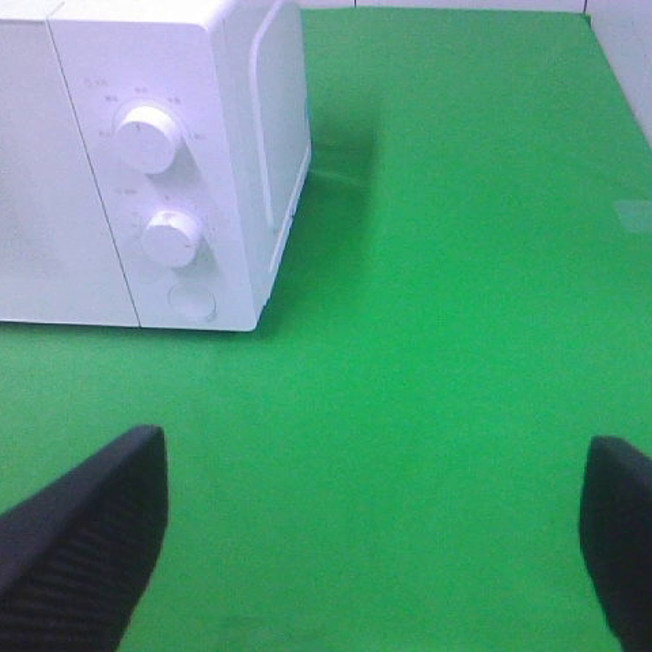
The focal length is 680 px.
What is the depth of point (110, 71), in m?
0.40
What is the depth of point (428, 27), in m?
1.07
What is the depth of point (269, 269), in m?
0.56
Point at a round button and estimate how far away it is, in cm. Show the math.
Pixel: (147, 132)
Edge pixels: (133, 167), (162, 110)
Size in the image = √((162 - 133)² + (167 - 110)²) = 64 px
Physical size ≈ 3.9 cm
Depth = focal length × physical size / size in the image = 680 × 3.9 / 64 = 41.4 cm
